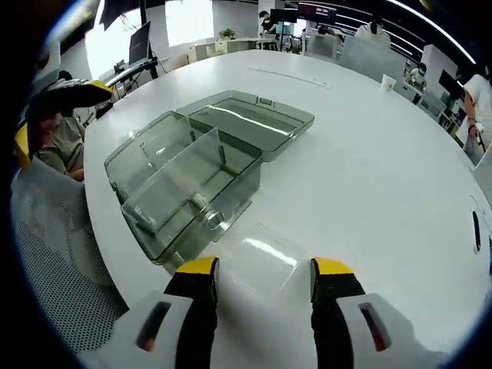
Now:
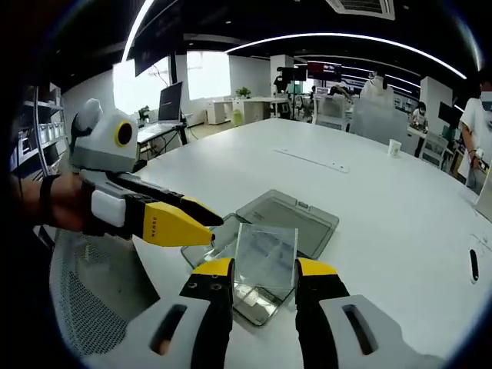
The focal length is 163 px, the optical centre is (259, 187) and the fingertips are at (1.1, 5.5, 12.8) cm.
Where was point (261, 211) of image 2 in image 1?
[212, 111]
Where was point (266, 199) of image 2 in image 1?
[222, 100]
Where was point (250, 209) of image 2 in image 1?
[198, 109]
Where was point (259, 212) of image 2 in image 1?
[209, 112]
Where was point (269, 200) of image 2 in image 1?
[227, 102]
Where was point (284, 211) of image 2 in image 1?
[242, 110]
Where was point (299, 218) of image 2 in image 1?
[261, 118]
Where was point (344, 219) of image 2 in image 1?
[323, 125]
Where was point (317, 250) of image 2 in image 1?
[280, 147]
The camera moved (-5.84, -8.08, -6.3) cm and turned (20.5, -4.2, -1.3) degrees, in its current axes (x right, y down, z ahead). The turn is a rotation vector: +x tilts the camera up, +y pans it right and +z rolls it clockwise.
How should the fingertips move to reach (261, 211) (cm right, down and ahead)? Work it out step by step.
In image 1: (212, 111)
Lens distortion: too large to triangulate
Estimated depth ~ 31.9 cm
Right of the camera = (x - centre x) * depth / focal length = (261 - 259) * 31.9 / 163 = 0.4 cm
Down from the camera = (y - centre y) * depth / focal length = (211 - 187) * 31.9 / 163 = 4.7 cm
From the fingertips = (right, down, depth) - fingertips = (0.4, 4.7, 31.9) - (1.1, 5.5, 12.8) = (-0.7, -0.8, 19.1) cm
Would closing now pinch that exact spot? no
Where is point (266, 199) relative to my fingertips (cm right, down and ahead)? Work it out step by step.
In image 1: (222, 100)
Lens distortion: too large to triangulate
Estimated depth ~ 35.2 cm
Right of the camera = (x - centre x) * depth / focal length = (266 - 259) * 35.2 / 163 = 1.5 cm
Down from the camera = (y - centre y) * depth / focal length = (199 - 187) * 35.2 / 163 = 2.6 cm
From the fingertips = (right, down, depth) - fingertips = (1.5, 2.6, 35.2) - (1.1, 5.5, 12.8) = (0.4, -2.9, 22.4) cm
Would closing now pinch that exact spot? no
